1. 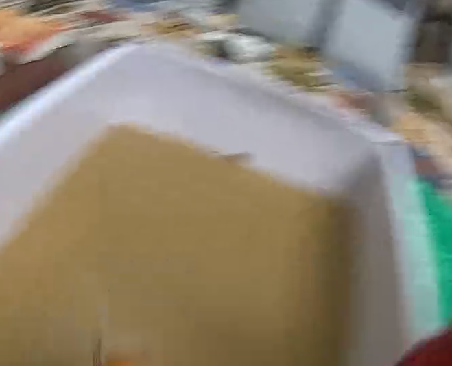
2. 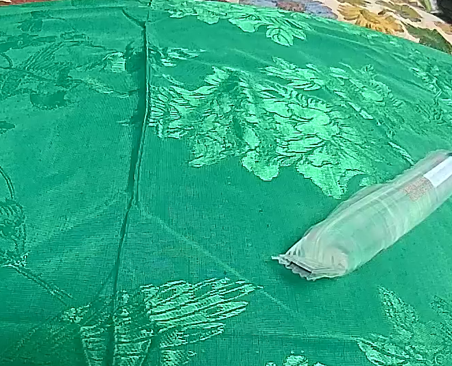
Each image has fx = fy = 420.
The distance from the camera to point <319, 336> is five inches.
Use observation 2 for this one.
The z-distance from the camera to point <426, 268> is six inches.
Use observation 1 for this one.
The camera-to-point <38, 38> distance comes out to thirty inches.
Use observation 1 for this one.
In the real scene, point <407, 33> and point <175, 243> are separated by forty-five inches, point to point.
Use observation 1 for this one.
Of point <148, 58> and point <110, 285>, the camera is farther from point <148, 58>.
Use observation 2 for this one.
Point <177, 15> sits thirteen inches from the camera.
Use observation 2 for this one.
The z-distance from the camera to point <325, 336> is five inches.
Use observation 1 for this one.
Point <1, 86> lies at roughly twenty-five inches from the camera.
